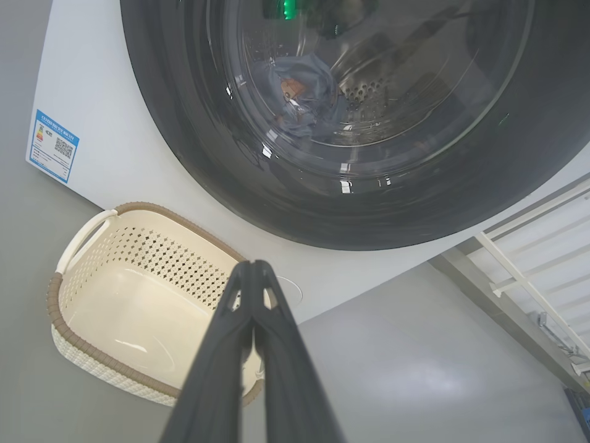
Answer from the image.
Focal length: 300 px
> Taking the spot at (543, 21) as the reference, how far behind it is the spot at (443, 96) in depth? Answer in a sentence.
Along the optical axis, the spot at (443, 96) is offset behind the spot at (543, 21) by 0.083 metres.
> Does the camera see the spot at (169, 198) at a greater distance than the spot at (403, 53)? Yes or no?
yes
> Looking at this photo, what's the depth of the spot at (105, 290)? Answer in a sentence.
The photo places the spot at (105, 290) at a depth of 0.439 metres.
